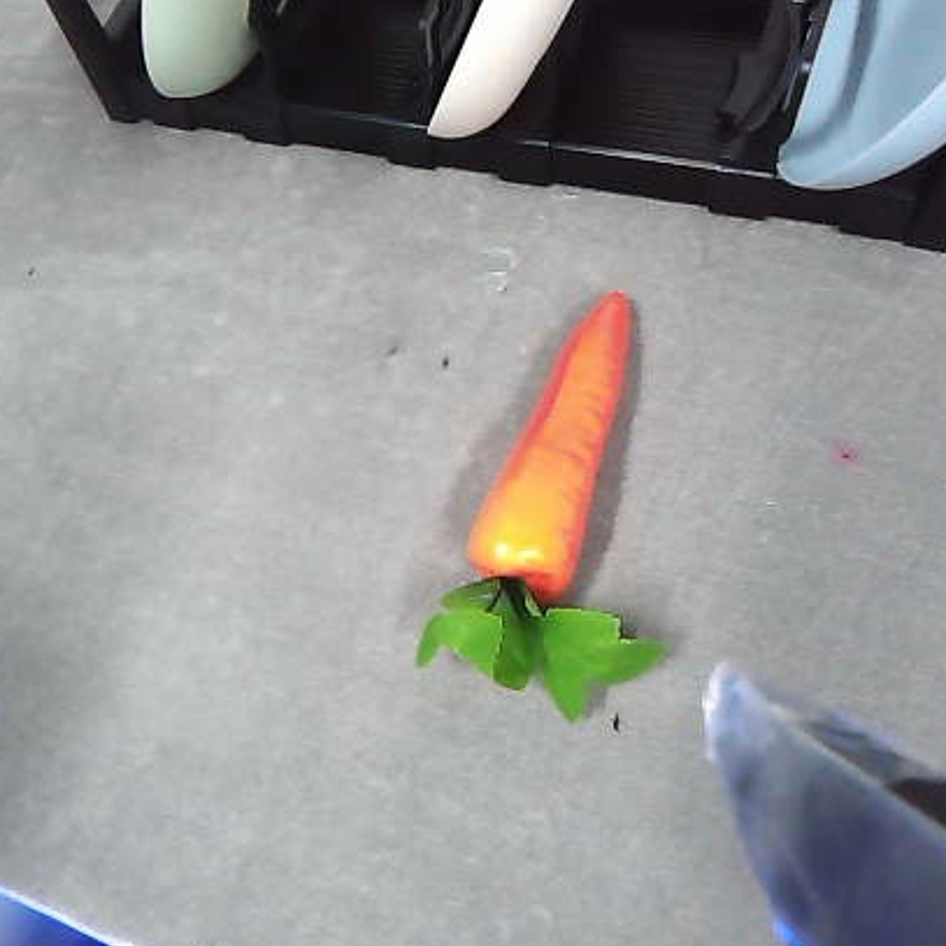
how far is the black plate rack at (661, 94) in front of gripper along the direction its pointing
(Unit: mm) 387 mm
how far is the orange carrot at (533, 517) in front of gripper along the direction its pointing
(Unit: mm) 222 mm
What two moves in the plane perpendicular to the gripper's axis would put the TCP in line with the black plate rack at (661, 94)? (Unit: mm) right by 136 mm, up by 68 mm
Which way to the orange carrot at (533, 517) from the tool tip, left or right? right
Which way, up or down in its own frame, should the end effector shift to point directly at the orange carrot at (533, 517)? down
